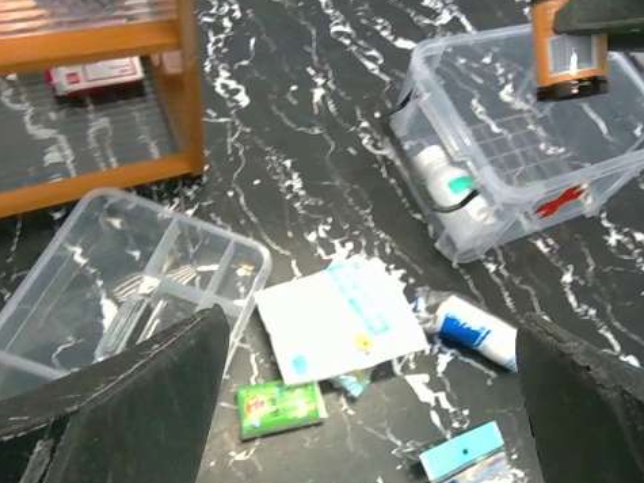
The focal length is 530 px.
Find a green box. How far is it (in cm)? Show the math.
Pixel: (274, 406)
Edge pixels: (240, 413), (321, 397)
Size in pixels = √((321 − 240)² + (413 − 397)²) = 83 px
Physical size ≈ 5.8 cm
Depth = focal length × physical size ÷ size in pixels = 530 × 5.8 ÷ 83 = 37.0 cm
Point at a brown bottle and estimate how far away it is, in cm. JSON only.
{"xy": [570, 63], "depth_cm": 31.9}
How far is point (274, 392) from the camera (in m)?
0.384
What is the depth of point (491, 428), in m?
0.424
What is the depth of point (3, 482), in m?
0.062
